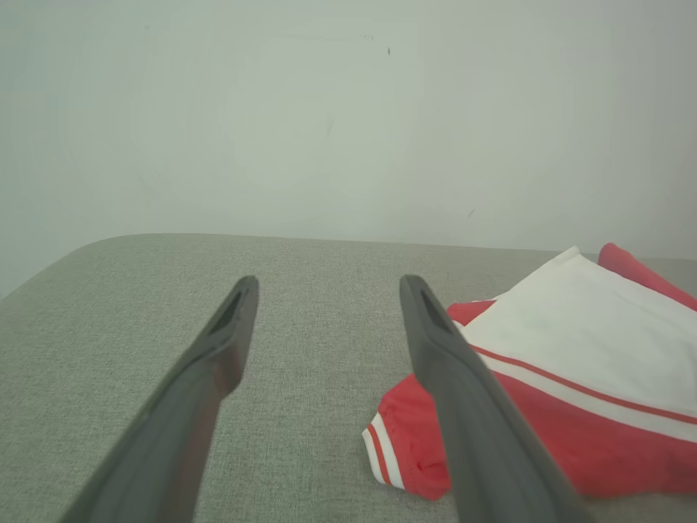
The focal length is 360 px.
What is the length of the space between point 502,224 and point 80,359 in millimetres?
668

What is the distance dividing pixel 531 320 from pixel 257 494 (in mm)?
202

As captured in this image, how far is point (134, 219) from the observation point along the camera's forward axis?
0.631 meters

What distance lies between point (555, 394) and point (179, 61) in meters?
0.636

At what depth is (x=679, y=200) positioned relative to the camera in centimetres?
67.9

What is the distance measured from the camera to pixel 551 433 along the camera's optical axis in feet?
0.645

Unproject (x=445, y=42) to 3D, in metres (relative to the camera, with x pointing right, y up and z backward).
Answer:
(0.148, 0.333, -0.552)

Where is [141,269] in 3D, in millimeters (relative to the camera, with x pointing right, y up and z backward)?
(-228, -8, -373)

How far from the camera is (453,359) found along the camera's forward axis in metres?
0.080

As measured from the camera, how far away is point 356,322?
30.6 centimetres

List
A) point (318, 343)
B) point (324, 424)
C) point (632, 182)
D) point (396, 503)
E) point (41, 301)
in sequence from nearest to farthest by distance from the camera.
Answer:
point (396, 503) < point (324, 424) < point (318, 343) < point (41, 301) < point (632, 182)

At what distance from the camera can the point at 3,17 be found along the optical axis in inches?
19.31

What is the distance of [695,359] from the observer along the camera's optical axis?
0.683ft

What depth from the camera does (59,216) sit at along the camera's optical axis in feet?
2.034

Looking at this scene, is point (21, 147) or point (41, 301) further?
point (21, 147)

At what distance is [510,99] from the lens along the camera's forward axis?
0.591 meters

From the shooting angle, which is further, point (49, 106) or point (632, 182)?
point (632, 182)

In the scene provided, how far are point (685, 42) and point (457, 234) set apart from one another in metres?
0.460

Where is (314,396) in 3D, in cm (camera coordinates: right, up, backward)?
(-2.3, -9.3, -23.8)

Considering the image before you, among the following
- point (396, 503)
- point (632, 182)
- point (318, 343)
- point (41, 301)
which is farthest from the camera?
point (632, 182)

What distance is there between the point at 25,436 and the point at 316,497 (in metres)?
0.183

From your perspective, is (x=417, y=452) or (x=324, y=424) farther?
(x=324, y=424)

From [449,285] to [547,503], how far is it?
33.5 centimetres
